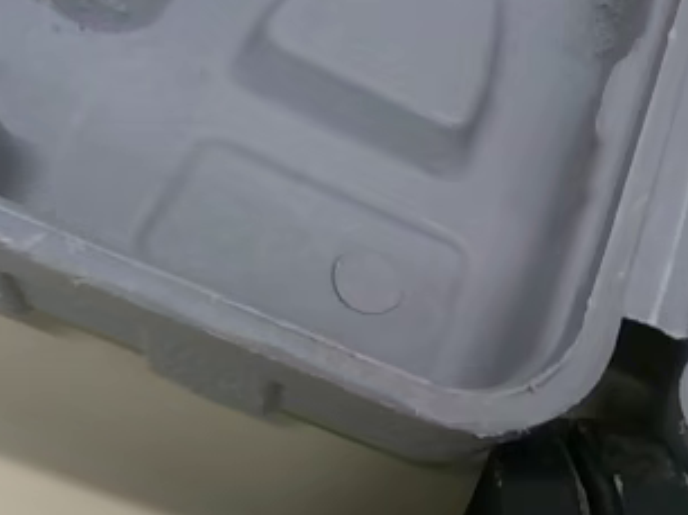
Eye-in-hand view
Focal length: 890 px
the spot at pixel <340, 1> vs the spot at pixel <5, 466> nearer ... the spot at pixel <5, 466>
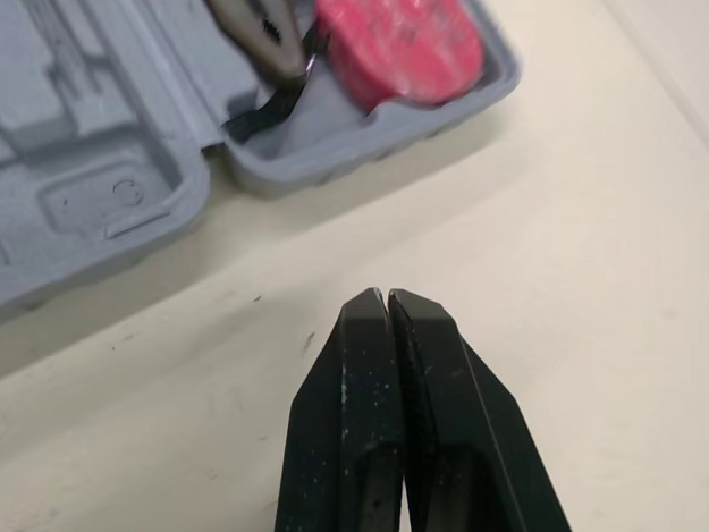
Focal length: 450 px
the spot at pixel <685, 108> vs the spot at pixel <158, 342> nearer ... the spot at pixel <158, 342>
